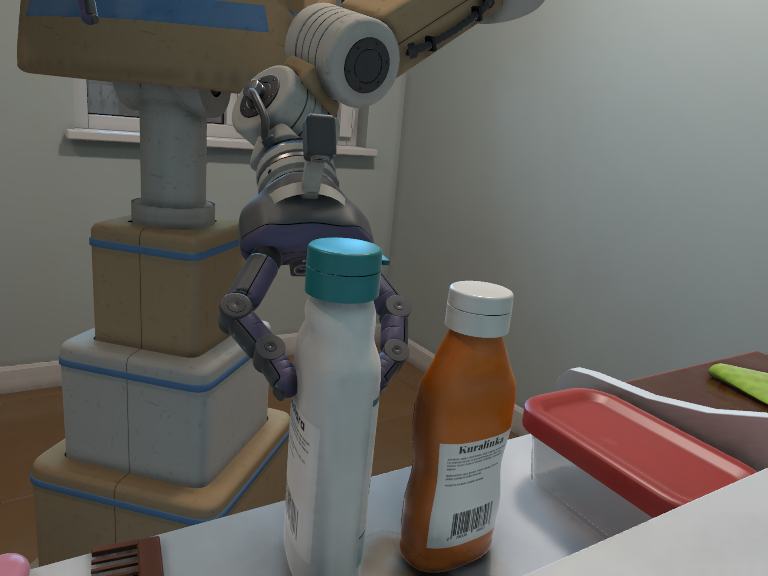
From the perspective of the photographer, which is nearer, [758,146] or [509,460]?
[509,460]

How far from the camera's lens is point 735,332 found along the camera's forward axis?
150.8 centimetres

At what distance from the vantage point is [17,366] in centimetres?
213.1

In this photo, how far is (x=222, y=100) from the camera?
91.4 cm

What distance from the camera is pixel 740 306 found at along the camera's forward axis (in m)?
1.494

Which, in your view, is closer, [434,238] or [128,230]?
[128,230]

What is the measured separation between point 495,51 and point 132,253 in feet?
5.558

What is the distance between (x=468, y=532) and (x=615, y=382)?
22.5cm

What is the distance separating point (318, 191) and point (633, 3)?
1.659m

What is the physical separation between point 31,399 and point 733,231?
226.3cm

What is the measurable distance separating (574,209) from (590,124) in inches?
10.34

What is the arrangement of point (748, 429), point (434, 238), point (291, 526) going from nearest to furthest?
point (291, 526) < point (748, 429) < point (434, 238)

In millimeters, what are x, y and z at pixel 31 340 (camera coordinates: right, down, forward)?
(-1259, 188, 2140)

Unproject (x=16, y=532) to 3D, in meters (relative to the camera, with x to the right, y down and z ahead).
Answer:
(-0.903, 0.601, 1.472)

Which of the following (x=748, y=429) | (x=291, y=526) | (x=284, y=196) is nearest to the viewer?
(x=291, y=526)

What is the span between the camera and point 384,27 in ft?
1.499

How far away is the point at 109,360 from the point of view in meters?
0.900

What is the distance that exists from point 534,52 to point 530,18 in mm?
117

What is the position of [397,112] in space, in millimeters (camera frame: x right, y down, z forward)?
(60, -781, 2667)

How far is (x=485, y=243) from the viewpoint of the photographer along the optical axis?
2276mm

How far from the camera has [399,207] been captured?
2756 mm

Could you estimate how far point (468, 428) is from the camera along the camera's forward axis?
0.358 meters

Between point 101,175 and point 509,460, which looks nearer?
point 509,460
